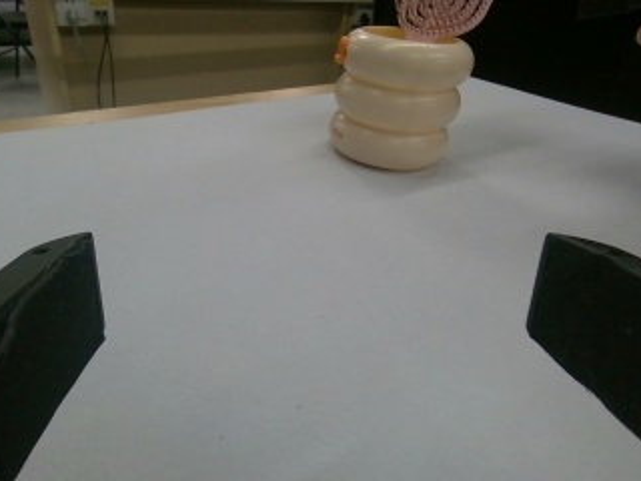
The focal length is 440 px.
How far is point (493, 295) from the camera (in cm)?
23.8
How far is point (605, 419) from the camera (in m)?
0.17
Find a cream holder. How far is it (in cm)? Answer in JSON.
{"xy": [405, 75], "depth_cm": 31.7}
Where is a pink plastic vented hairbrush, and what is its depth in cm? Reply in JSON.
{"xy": [431, 19], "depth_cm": 32.2}
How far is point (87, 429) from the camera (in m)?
0.16
